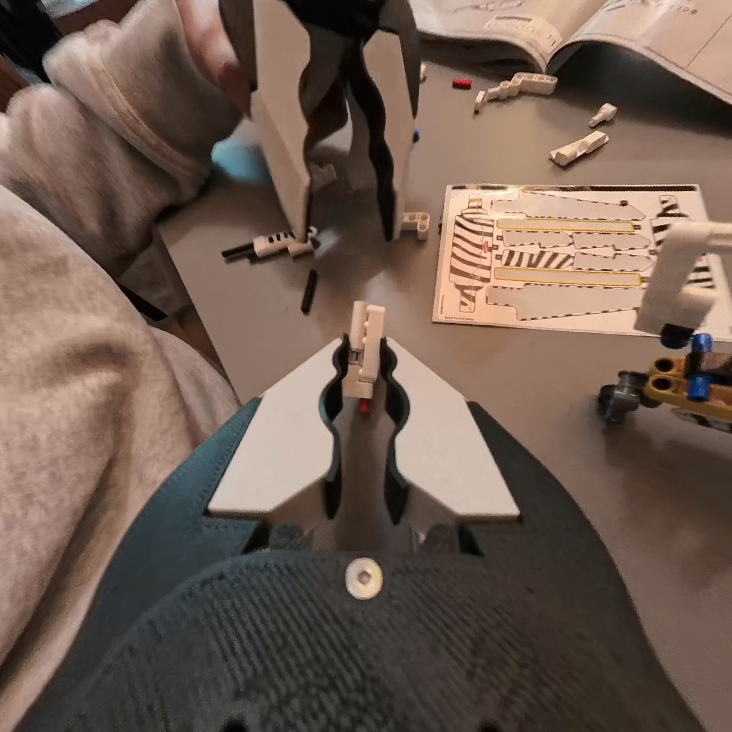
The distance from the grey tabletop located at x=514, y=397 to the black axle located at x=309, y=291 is 13.7 cm.
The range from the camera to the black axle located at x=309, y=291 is 19.9 cm.
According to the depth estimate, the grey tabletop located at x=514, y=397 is 15.7 cm from the camera.
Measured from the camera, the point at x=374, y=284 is 19.8 cm away.
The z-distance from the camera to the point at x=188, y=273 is 23.1 cm.
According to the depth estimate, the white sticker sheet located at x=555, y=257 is 18.0 cm from the camera.
